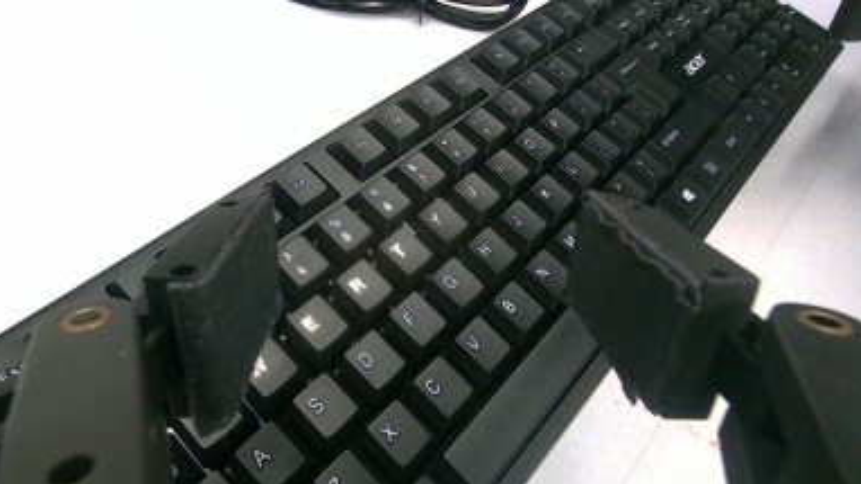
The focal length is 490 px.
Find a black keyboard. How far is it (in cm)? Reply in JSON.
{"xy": [433, 365], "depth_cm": 14.3}
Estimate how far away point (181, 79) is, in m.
0.204
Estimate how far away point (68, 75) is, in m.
0.194
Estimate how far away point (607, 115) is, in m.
0.215
